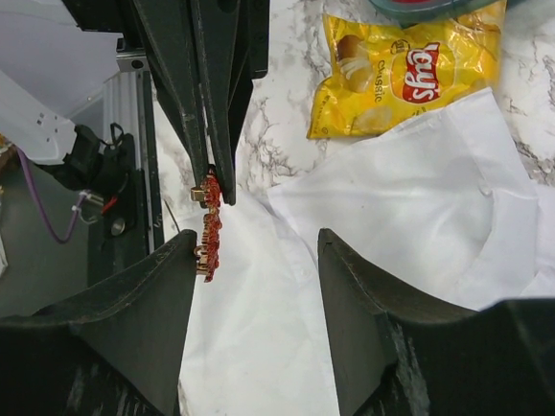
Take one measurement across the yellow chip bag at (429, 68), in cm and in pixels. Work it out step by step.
Actual size ≈ 19.0 cm
Opposite edges: (330, 77), (499, 63)
Size in the image = √((499 − 330)² + (77 − 63)²) = 170 px
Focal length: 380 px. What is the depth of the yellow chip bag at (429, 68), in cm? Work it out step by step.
Distance from the camera = focal length × actual size / size in the image = 380 × 19.0 / 170 = 42.5 cm
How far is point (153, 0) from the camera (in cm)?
13.7
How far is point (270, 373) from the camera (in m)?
0.40
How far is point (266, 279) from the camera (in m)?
0.45
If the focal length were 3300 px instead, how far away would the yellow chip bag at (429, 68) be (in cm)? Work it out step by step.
Distance from the camera = focal length × actual size / size in the image = 3300 × 19.0 / 170 = 368.8 cm
